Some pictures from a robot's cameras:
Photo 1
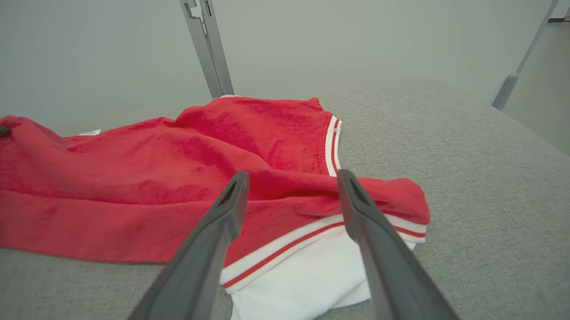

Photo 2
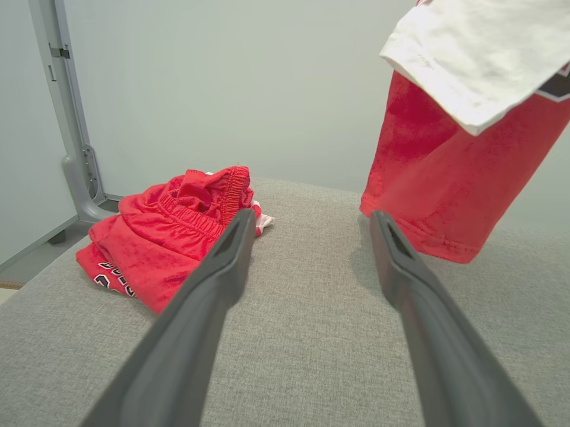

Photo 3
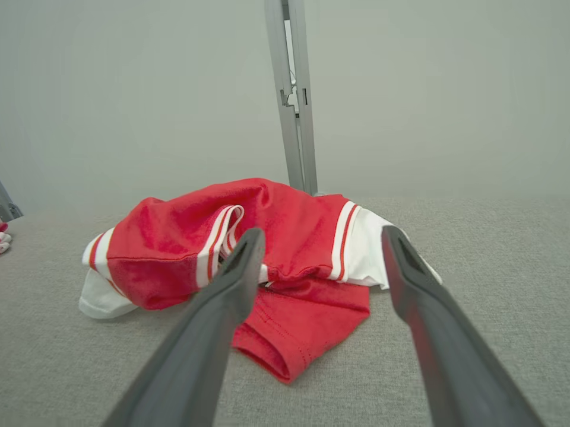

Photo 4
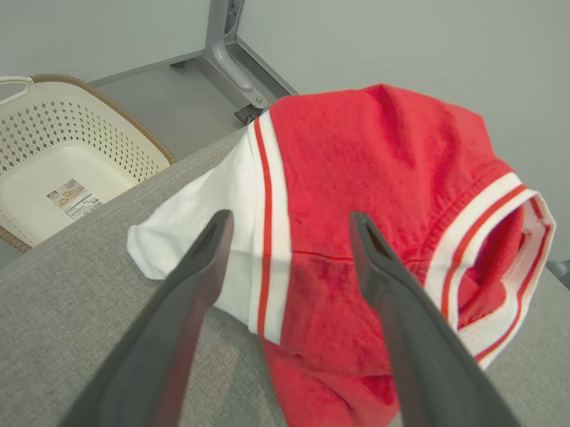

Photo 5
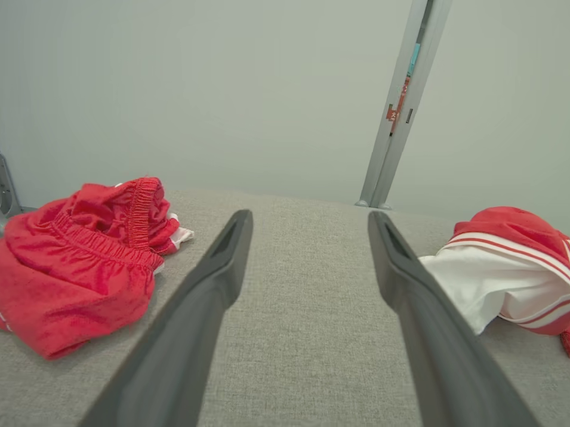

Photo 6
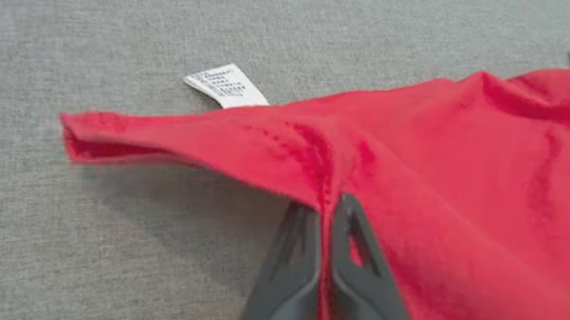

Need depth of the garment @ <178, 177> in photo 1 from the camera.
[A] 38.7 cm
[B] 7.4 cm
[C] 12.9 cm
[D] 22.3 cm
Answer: D
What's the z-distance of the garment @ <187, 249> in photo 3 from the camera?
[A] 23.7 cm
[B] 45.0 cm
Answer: A
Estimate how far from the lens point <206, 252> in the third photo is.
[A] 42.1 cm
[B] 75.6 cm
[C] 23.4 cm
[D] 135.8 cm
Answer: C
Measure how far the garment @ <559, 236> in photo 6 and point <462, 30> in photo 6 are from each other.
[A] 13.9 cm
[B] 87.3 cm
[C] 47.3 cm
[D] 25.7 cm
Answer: A
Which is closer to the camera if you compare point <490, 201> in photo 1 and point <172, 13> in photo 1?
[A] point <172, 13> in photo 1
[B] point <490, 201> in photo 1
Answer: B
